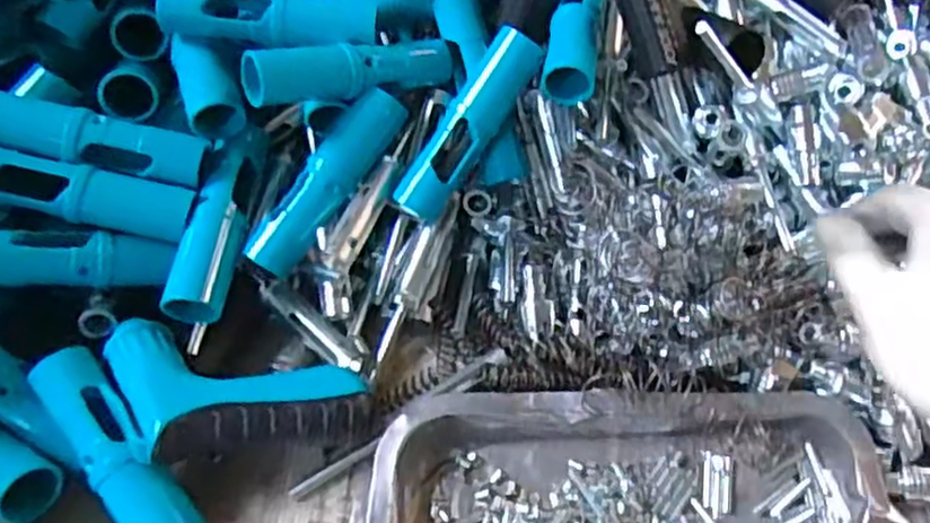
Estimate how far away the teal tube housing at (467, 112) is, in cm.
45.4
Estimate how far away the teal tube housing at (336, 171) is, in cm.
45.0
